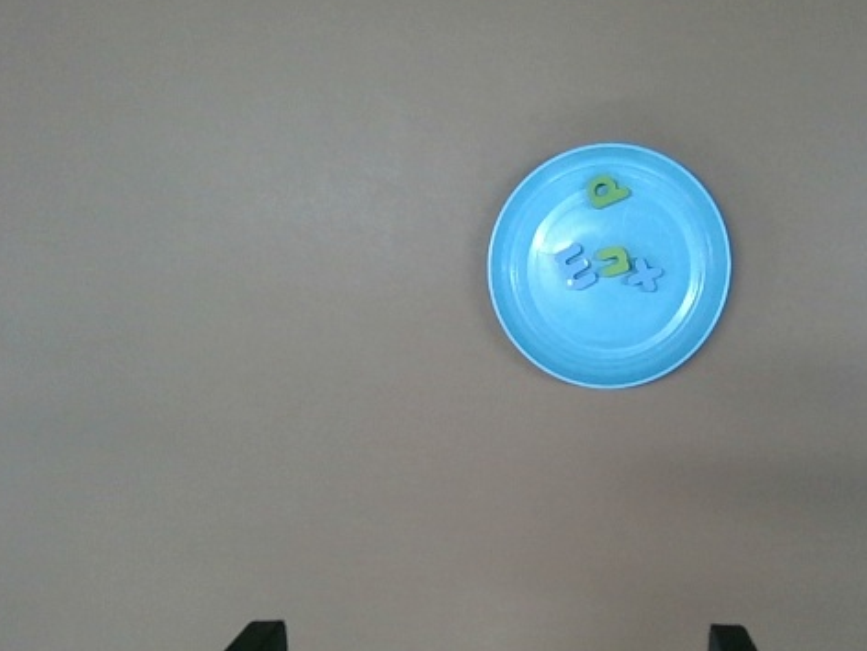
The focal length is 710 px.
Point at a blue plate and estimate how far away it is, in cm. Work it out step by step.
Position in the image: (607, 254)
Edge pixels: (610, 144), (610, 387)
Size in pixels = 387 − 144 = 243 px
Physical size ≈ 19.7 cm
Distance = focal length × physical size ÷ size in pixels = 710 × 19.7 ÷ 243 = 57.6 cm
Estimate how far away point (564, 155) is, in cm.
57.4
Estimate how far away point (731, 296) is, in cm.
60.6
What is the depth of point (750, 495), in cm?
63.3
